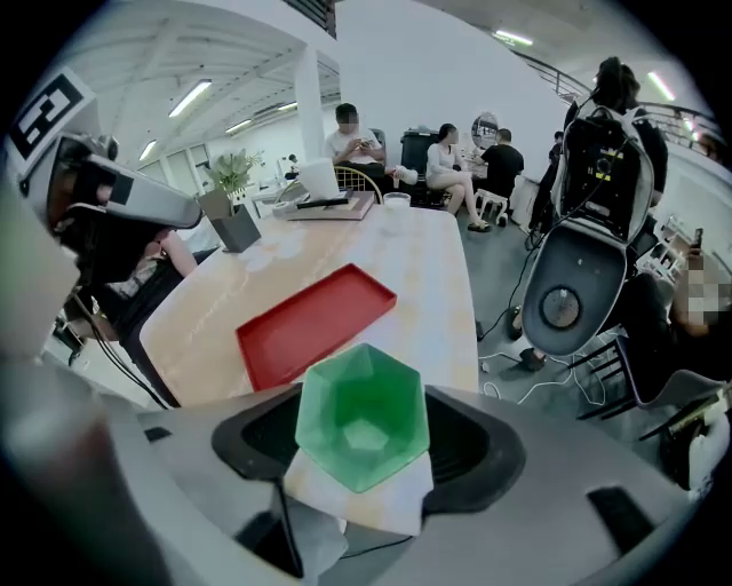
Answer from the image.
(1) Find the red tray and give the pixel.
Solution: (316,324)
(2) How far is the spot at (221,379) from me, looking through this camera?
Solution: Approximately 16.1 cm
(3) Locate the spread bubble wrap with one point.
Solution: Not in this picture
